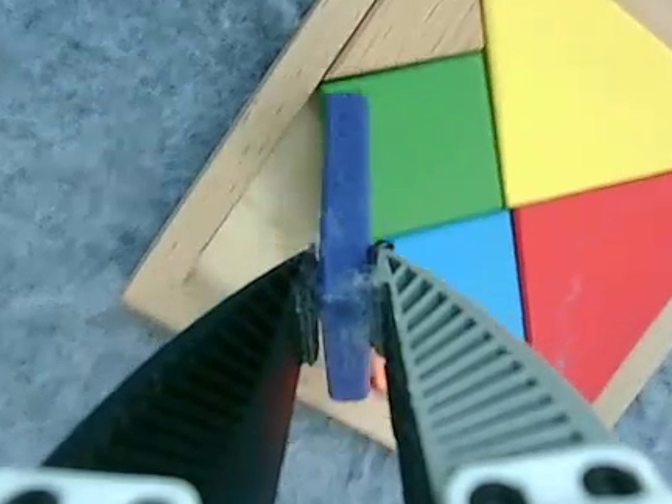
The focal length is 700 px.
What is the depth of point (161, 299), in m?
0.149
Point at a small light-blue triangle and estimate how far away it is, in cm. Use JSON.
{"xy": [475, 263], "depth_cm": 15.8}
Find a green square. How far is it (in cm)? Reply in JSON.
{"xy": [428, 139], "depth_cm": 15.0}
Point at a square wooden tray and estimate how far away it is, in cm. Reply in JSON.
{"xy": [299, 78], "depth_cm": 14.5}
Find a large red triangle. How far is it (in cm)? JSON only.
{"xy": [638, 263], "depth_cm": 16.6}
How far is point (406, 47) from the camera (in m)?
0.145
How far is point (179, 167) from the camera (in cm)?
15.1
